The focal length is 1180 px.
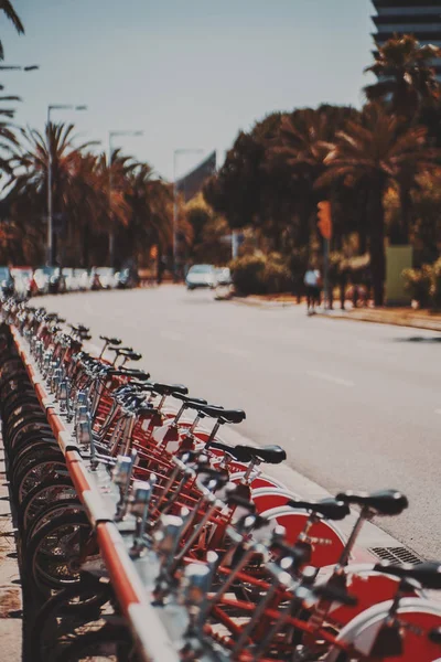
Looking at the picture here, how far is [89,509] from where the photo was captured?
15.2ft

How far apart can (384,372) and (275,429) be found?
738 centimetres

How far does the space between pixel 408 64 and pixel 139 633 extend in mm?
45908

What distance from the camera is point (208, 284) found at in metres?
77.8

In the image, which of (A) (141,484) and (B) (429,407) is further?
(B) (429,407)

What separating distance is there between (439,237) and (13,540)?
2190 inches

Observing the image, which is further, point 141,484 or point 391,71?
point 391,71

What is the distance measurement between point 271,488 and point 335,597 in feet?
10.8

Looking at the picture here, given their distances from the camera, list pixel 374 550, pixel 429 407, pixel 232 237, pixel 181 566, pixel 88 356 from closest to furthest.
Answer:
pixel 181 566
pixel 374 550
pixel 88 356
pixel 429 407
pixel 232 237

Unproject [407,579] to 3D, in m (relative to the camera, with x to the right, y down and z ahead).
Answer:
(0.59, 0.79, 3.72)

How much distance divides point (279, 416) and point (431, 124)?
198 ft

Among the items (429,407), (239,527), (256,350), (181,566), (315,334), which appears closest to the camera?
(239,527)

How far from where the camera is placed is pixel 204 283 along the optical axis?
77.5 m

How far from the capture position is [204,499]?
4.07 meters

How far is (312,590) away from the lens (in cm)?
329

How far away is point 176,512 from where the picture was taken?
581 centimetres

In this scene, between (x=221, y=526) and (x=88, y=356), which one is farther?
(x=88, y=356)

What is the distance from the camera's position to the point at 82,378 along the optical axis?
29.9 feet

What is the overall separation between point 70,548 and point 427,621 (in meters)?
2.17

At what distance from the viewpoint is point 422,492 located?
945 cm

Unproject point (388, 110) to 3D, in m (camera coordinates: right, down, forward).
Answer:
(7.14, -9.34, 49.97)

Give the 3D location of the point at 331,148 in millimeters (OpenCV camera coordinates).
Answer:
(5263, -8667, 55906)

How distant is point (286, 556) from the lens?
3842 mm
